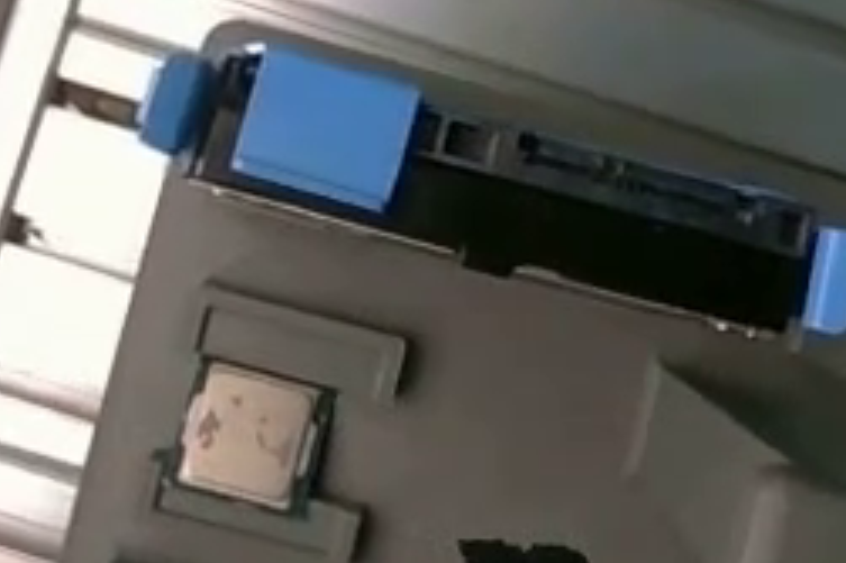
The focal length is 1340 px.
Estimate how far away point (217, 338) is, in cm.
35.3
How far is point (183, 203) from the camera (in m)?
0.37
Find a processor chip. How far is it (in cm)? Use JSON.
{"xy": [247, 443], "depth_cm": 35.1}
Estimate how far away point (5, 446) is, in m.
0.37
